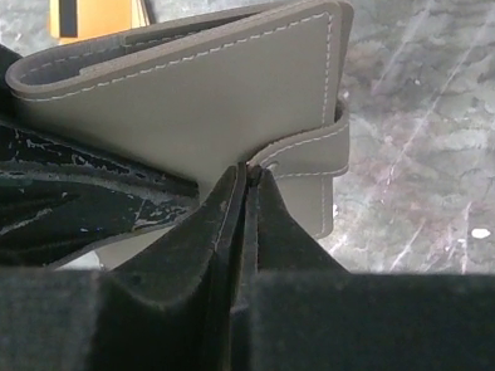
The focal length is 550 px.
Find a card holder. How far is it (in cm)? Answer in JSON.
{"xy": [199, 94], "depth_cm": 12.4}
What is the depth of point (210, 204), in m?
0.112
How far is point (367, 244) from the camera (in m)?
0.291
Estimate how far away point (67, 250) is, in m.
0.141
